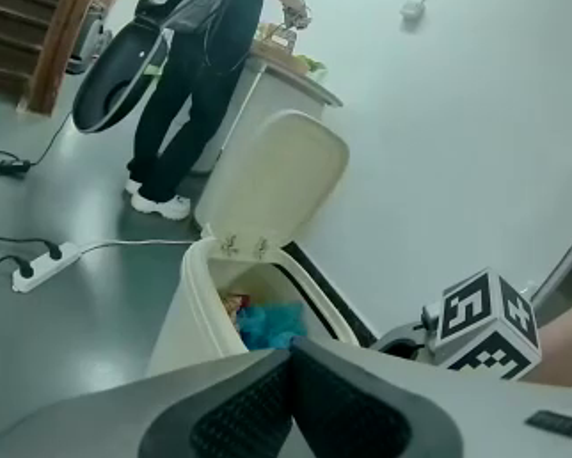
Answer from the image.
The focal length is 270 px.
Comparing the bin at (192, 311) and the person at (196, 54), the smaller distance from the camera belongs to the bin.
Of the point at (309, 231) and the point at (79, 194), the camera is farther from the point at (309, 231).
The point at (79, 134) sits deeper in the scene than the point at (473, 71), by 19 inches.
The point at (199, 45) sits 32 inches from the camera.
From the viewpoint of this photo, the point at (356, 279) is 44 inches away.
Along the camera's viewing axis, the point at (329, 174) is 17 inches out.
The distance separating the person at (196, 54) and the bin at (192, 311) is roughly 37 inches.
